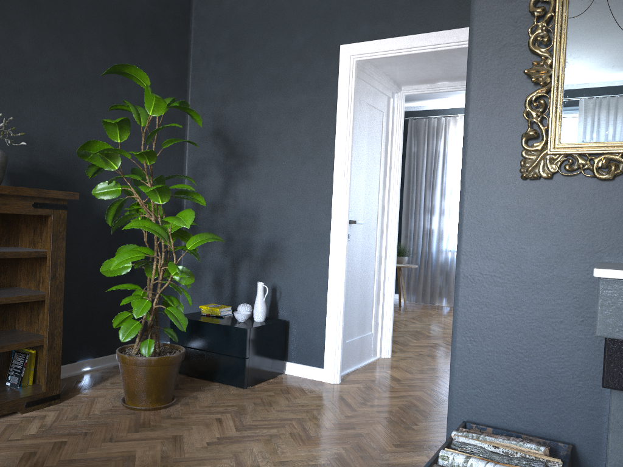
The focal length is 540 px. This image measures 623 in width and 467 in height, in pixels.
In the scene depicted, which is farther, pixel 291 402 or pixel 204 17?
pixel 204 17

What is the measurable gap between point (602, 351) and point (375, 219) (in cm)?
250

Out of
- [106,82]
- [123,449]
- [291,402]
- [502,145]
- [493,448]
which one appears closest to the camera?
[493,448]

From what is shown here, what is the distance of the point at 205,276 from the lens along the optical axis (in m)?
4.24

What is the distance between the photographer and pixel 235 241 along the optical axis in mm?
4093

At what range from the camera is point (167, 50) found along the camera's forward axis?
4096 millimetres

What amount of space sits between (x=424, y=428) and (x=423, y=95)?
5.72 metres

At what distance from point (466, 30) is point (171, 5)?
7.40ft

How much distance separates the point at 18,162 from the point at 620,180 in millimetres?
3062

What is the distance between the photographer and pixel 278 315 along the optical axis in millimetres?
3896

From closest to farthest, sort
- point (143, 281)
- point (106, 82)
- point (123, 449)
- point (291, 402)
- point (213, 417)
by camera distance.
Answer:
point (123, 449) → point (213, 417) → point (291, 402) → point (106, 82) → point (143, 281)

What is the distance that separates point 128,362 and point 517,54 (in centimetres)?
237

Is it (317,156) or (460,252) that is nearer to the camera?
(460,252)

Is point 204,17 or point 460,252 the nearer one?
point 460,252

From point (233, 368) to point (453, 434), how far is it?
1848 mm

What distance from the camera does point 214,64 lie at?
4.20 meters

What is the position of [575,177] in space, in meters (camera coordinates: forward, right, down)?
(1.92, 0.94, -0.23)

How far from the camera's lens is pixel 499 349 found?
205cm

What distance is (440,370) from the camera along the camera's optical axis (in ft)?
13.6

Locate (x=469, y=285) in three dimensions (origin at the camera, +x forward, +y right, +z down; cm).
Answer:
(211, 62, 17)

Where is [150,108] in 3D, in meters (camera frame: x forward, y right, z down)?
(2.96, -0.88, -0.73)

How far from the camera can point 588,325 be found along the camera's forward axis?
6.24 feet

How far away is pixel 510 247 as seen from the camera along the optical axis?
2030 mm
